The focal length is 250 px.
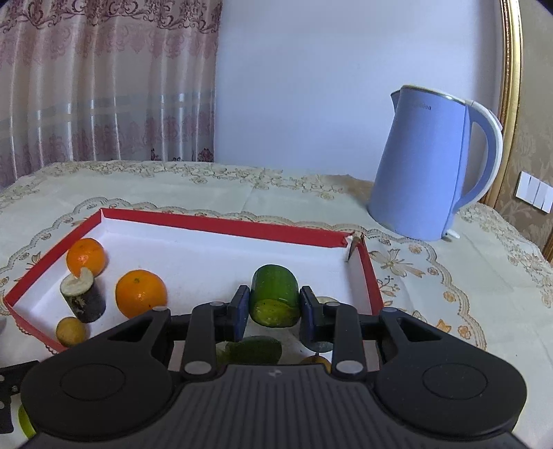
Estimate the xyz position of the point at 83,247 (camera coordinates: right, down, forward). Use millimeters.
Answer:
(-187, 17, 203)

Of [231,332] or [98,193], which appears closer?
[231,332]

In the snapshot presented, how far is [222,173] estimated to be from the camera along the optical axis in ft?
1.707

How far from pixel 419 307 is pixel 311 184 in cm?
33.5

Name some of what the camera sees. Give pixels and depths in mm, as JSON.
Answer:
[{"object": "blue electric kettle", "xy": [429, 169], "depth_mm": 318}]

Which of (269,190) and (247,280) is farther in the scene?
(269,190)

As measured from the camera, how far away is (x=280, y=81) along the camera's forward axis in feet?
3.184

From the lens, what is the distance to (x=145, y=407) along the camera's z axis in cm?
3.9

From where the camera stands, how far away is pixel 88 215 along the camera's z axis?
32.6 centimetres

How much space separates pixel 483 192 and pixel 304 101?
0.849 m

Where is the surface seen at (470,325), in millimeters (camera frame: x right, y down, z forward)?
(208, 101, 200)

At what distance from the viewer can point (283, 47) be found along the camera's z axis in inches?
35.14

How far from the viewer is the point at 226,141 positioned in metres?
1.217

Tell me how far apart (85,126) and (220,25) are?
79.2 cm

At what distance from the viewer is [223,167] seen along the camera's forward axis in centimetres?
54.8

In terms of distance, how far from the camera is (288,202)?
0.421 m

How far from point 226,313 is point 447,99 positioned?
1.243 ft

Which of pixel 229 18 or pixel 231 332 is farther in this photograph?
pixel 229 18
